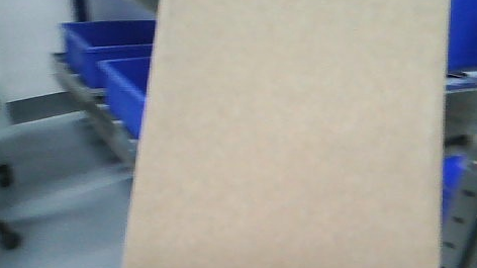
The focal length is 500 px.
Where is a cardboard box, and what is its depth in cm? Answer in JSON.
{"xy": [288, 174], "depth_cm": 8.0}
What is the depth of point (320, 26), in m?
0.083
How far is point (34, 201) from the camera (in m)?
1.625
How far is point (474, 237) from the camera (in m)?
0.698
